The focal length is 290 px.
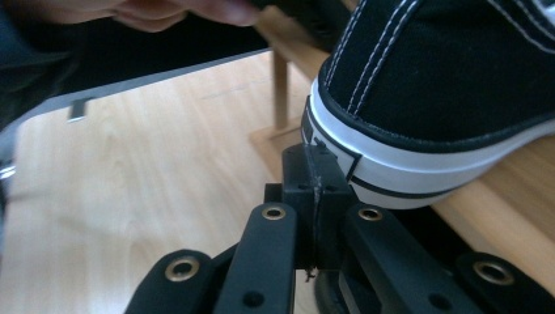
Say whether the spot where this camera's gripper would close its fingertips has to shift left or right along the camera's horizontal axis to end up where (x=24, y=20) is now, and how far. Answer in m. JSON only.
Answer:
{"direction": "left", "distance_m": 0.143}

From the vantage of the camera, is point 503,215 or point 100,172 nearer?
point 503,215

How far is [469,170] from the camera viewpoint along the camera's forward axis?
0.388 feet

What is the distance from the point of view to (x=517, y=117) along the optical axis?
0.357 ft

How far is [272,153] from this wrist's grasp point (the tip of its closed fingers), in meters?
0.26

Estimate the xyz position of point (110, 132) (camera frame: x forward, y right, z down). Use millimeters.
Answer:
(404, -237, -34)

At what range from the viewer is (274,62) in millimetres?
314

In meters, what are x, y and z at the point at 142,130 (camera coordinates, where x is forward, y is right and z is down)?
(0.407, -0.193, -0.038)

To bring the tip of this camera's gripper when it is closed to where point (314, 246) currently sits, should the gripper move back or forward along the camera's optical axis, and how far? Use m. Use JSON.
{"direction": "back", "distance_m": 0.029}

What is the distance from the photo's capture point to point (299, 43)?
190 mm

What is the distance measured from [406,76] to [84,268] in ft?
1.09

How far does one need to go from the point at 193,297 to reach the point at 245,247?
0.01 meters

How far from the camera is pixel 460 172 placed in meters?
0.12

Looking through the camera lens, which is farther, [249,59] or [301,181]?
[249,59]

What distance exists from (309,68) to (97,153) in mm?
335

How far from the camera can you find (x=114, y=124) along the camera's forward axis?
0.41 meters

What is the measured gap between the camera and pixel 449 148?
11.4 cm

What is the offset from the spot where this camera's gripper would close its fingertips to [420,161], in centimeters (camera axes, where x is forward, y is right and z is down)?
(0.5, 5.1, -0.5)

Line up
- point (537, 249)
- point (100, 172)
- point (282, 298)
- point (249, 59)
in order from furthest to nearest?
point (249, 59)
point (100, 172)
point (537, 249)
point (282, 298)

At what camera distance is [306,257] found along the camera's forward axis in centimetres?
8.4

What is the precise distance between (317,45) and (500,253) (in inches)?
5.75

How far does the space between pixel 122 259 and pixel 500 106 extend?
1.073ft

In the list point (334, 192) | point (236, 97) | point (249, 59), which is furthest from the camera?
point (249, 59)

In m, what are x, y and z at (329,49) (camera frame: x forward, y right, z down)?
(0.182, 0.034, -0.069)

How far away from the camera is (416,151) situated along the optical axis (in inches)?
4.58

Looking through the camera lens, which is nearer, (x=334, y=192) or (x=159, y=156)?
(x=334, y=192)

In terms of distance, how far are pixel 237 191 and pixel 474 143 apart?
264 mm
